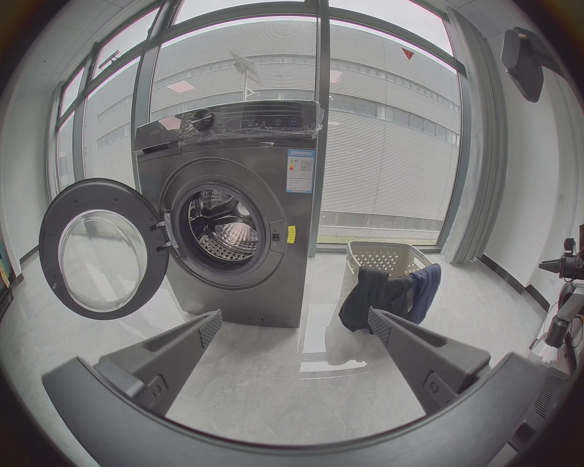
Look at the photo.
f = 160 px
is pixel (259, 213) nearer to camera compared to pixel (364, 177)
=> Yes
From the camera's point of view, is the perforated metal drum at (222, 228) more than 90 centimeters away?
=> No
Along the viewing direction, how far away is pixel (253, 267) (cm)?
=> 50.8 centimeters
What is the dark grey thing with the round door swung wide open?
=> A front-loading washing machine.
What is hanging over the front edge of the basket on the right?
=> Dark clothes.
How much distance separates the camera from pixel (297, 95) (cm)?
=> 85.8 centimeters
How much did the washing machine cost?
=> I can't tell its price from the photo.
